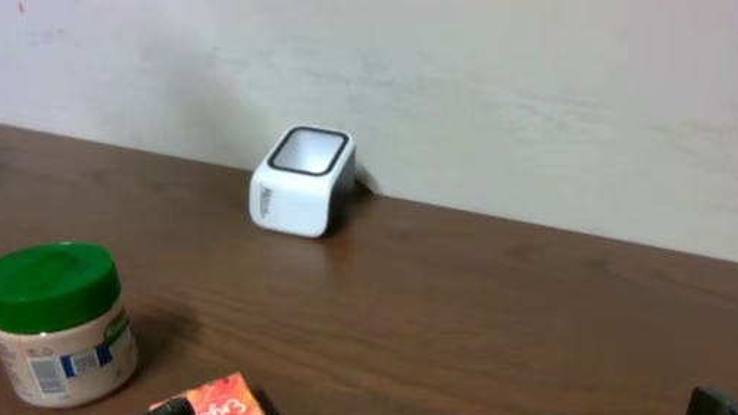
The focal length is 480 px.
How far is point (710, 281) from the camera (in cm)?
52.7
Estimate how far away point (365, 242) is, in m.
0.516
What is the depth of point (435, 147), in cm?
59.3
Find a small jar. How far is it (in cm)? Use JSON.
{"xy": [49, 295], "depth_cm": 25.1}
